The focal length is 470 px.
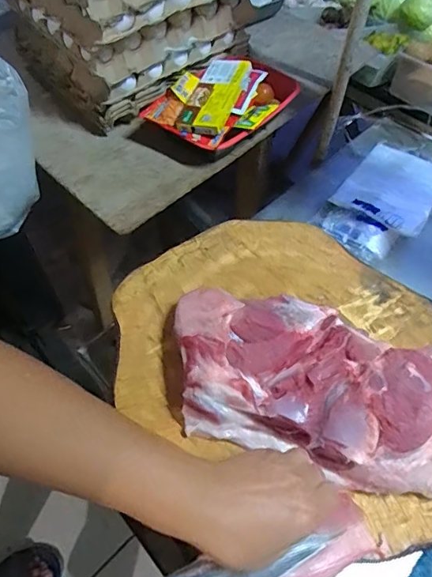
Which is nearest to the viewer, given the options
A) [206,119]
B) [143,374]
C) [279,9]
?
[143,374]

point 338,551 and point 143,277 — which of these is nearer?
point 338,551

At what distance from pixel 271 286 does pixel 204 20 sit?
40.3 centimetres

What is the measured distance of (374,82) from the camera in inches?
34.93

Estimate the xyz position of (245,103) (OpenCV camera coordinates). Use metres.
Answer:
(0.042, -0.263, 0.634)

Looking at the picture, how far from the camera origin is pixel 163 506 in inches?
14.65

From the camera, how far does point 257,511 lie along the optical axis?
39.4 cm

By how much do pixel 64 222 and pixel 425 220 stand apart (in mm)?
1109

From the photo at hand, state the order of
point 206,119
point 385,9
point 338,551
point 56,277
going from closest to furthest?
1. point 338,551
2. point 206,119
3. point 385,9
4. point 56,277

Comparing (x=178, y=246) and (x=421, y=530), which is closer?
(x=421, y=530)

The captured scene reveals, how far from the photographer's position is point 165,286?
1.934ft

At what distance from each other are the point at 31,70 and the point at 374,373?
0.689 m

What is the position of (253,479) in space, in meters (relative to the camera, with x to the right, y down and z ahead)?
(0.029, 0.150, 0.405)

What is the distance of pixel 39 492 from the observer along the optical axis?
1143mm

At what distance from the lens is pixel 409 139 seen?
2.933 ft

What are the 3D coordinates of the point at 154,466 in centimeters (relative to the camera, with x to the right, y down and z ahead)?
(-4.7, 13.2, 37.5)

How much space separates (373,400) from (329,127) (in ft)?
1.611

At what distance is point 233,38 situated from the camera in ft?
2.272

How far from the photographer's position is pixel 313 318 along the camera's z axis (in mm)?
510

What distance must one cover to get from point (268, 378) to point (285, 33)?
65.7cm

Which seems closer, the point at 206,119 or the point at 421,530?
the point at 421,530

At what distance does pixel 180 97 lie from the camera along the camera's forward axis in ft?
2.092

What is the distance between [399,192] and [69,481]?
2.166 feet
